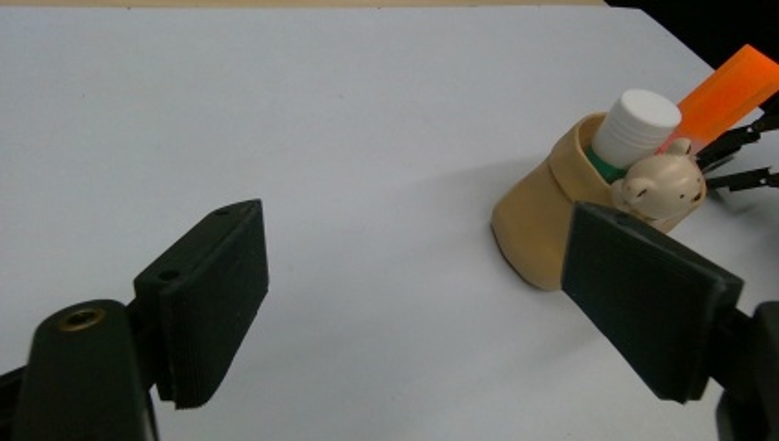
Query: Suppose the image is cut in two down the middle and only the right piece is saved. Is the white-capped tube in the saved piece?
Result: yes
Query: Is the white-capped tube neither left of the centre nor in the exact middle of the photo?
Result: yes
